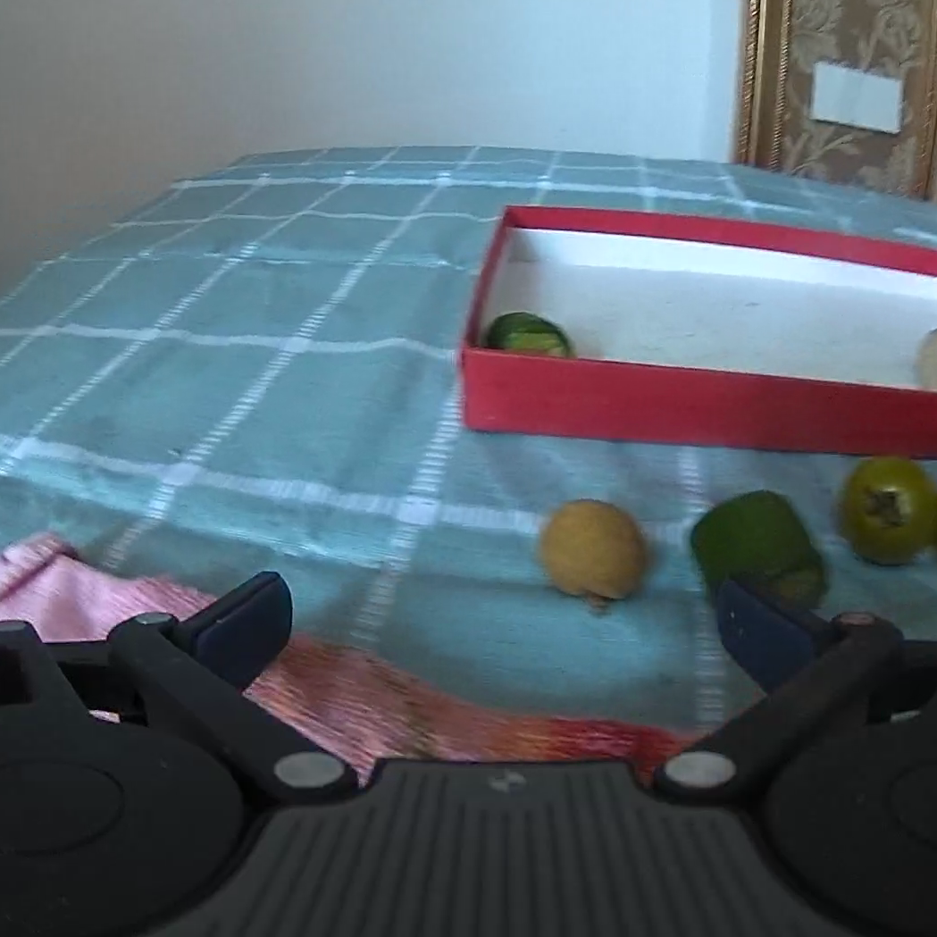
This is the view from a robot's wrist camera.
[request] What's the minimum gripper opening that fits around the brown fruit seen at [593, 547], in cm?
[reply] Approx. 3.1 centimeters
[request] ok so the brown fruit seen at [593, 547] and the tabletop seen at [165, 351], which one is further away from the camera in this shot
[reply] The tabletop
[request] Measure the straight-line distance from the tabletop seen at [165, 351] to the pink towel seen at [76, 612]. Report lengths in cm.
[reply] Approx. 18.2 centimeters
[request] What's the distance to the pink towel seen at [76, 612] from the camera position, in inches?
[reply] Approx. 5.7 inches
